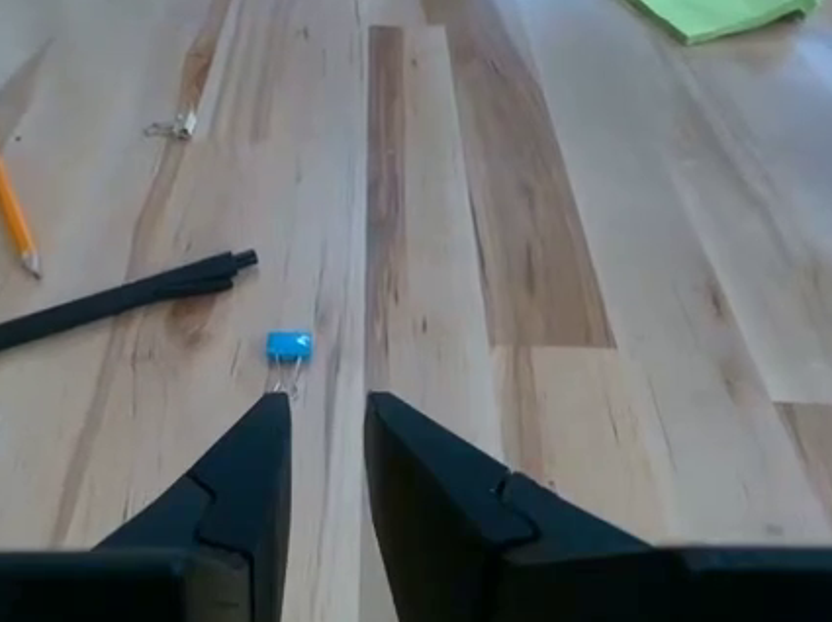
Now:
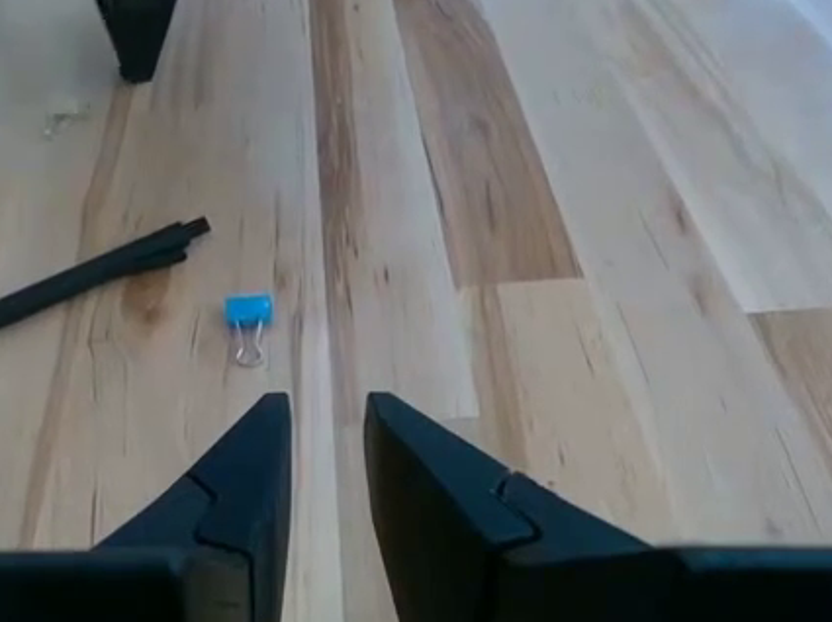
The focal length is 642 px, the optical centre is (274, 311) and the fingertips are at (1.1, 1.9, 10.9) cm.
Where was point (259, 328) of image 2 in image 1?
[298, 364]
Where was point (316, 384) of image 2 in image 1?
[348, 422]
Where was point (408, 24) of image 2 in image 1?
[463, 83]
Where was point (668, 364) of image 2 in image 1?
[693, 444]
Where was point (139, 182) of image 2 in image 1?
[192, 210]
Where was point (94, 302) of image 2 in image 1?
[140, 321]
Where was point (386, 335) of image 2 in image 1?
[420, 383]
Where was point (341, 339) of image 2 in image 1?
[376, 382]
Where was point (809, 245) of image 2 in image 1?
out of view
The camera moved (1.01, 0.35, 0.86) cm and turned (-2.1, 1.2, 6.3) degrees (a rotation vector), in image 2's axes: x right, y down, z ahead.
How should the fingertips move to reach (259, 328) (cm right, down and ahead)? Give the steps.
Same point in image 1: (298, 364)
Lens distortion: small
Corrected for the turn = (298, 364) rotated by (2.1, -1.2, -6.3) degrees = (289, 338)
Disparity in x = 289 - 259 = 30 px
Pixels from centre = 289 - 274 = 15 px
Depth = (focal length · move right - pixels from centre · move ahead) / disparity = (642 · 1.01 - 15 · 0.86) / 30 = (648.42 - 12.9) / 30 = 635.52 / 30 = 21.2 cm
Right of the camera = (x - centre x) · depth / focal length = (259 - 274) · 21.2 / 642 = -0.5 cm
Down from the camera = (y - centre y) · depth / focal length = (328 - 311) · 21.2 / 642 = 0.6 cm
From the fingertips = (right, down, depth) - fingertips = (-0.5, 0.6, 21.2) - (1.1, 1.9, 10.9) = (-1.6, -1.3, 10.3) cm
Between the fingers? no
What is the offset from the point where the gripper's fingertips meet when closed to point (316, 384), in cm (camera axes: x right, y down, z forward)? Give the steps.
Same point in image 1: (348, 422)
Lens distortion: small
Corrected for the turn = (348, 422) rotated by (2.1, -1.2, -6.3) degrees = (344, 390)
Disparity in x = 344 - 316 = 28 px
Pixels from centre = 344 - 274 = 70 px
Depth = (focal length · move right - pixels from centre · move ahead) / disparity = (642 · 1.01 - 70 · 0.86) / 28 = (648.42 - 60.2) / 28 = 588.22 / 28 = 21.0 cm
Right of the camera = (x - centre x) · depth / focal length = (316 - 274) · 21.0 / 642 = 1.4 cm
Down from the camera = (y - centre y) · depth / focal length = (384 - 311) · 21.0 / 642 = 2.4 cm
From the fingertips = (right, down, depth) - fingertips = (1.4, 2.4, 21.0) - (1.1, 1.9, 10.9) = (0.3, 0.5, 10.1) cm
Between the fingers? no
